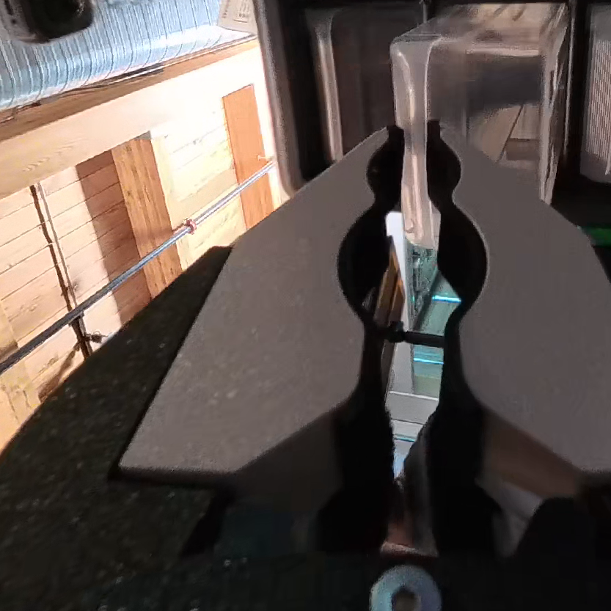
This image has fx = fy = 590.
How far back from the lens is the spot at column 392, row 535?
=> About 76.5cm.
Depth of the spot at column 336, row 72 from the viewer?
=> About 19.0cm.
Depth estimate for the spot at column 205, row 40, please.
=> About 300.1cm.
Estimate the extra distance from the camera to the spot at column 151, row 245 compared with the spot at column 238, row 252.
=> About 395.2cm.
From this vantage point, how far off is the spot at column 595, row 215?
=> About 17.6cm.
Give me the direct distance from the spot at column 469, row 197 to the spot at column 151, row 245.
=> About 408.6cm.
